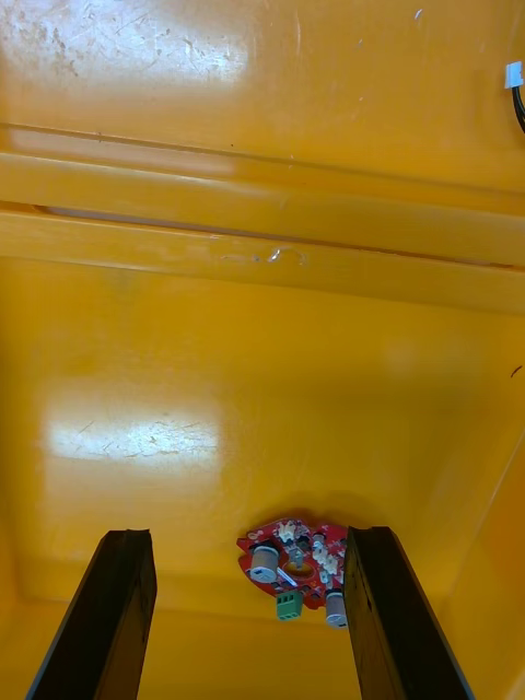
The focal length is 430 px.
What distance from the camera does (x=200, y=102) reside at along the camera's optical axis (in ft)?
0.576

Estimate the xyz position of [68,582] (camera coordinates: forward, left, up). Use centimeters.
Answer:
(30.2, 13.1, -17.3)

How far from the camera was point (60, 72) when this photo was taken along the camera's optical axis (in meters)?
0.173

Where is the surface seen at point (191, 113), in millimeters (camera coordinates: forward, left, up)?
(177, 25, 94)

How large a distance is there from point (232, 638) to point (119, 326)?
9.46 inches

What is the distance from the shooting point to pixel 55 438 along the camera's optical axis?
0.817 feet

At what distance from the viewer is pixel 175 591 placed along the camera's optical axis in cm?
30.2

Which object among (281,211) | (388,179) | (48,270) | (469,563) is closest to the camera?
(281,211)

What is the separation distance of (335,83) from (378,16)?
0.088 ft

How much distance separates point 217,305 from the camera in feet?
0.696

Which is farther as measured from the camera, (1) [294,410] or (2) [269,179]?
(1) [294,410]

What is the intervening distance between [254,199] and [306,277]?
29 millimetres

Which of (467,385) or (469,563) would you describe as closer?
(467,385)

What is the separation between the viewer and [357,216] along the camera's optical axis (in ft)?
0.428

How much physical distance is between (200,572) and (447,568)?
16.7cm

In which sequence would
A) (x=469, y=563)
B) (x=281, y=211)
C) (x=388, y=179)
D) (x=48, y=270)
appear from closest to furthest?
1. (x=281, y=211)
2. (x=388, y=179)
3. (x=48, y=270)
4. (x=469, y=563)

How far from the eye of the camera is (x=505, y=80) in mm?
169

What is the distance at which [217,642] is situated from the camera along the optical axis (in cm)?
29.9

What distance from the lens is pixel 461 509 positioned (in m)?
0.263

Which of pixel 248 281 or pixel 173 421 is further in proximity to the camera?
pixel 173 421

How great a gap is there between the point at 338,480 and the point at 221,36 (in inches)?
9.07

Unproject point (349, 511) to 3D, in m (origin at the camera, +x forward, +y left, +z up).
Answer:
(0.266, -0.060, -0.107)
